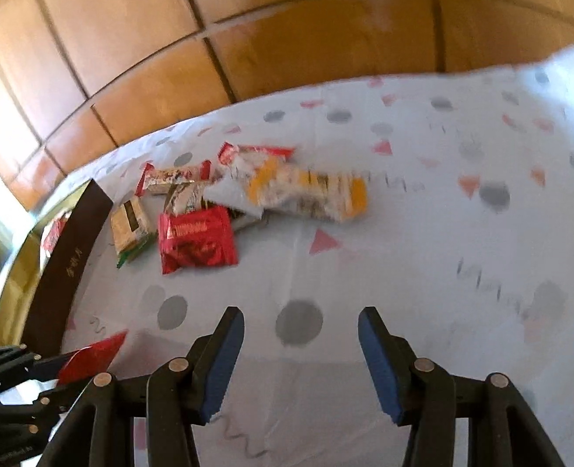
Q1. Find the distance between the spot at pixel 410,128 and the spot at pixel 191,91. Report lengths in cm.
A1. 42.9 centimetres.

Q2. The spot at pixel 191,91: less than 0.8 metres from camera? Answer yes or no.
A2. Yes.

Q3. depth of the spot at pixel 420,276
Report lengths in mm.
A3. 157 millimetres.

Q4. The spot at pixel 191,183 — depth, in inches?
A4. 9.9 inches.

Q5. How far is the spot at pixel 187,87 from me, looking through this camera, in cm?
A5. 46.3 centimetres.

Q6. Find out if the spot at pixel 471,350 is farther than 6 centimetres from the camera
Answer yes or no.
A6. Yes.

